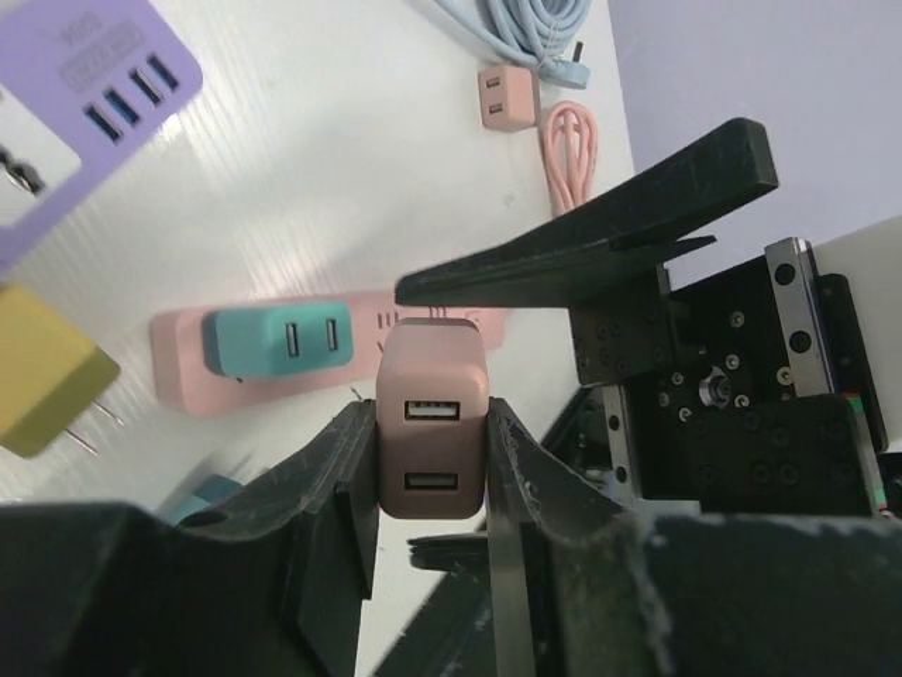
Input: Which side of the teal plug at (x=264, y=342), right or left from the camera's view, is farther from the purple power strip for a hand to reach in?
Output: right
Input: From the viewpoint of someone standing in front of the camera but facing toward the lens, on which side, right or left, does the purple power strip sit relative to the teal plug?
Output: right
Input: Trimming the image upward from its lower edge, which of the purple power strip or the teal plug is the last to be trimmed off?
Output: the purple power strip
